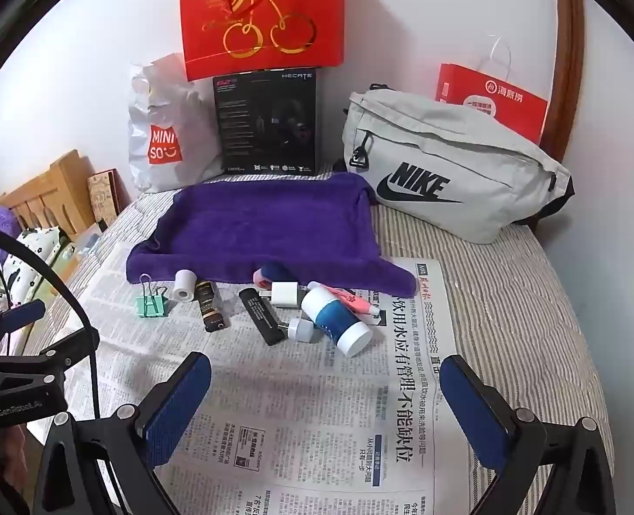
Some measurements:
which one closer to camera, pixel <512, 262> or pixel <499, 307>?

Pixel <499, 307>

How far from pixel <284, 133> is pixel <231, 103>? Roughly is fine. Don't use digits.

Thirteen centimetres

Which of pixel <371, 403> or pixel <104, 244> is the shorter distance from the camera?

Pixel <371, 403>

